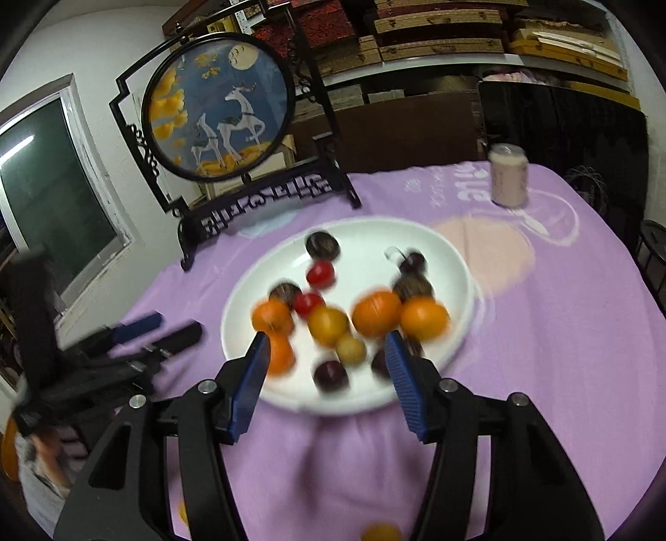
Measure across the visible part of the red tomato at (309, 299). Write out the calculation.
Physical span ≈ 2.9 cm
Endpoints: (295, 311), (318, 293)
Span in the image = sqrt((318 - 295)^2 + (311 - 293)^2) = 29 px
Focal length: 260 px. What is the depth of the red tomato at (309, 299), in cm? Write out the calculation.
Depth = focal length * physical span / span in the image = 260 * 2.9 / 29 = 26.0 cm
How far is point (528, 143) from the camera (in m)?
0.676
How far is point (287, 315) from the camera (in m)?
0.247
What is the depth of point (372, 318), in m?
0.204
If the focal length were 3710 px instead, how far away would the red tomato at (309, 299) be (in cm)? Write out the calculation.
Depth = focal length * physical span / span in the image = 3710 * 2.9 / 29 = 371.0 cm
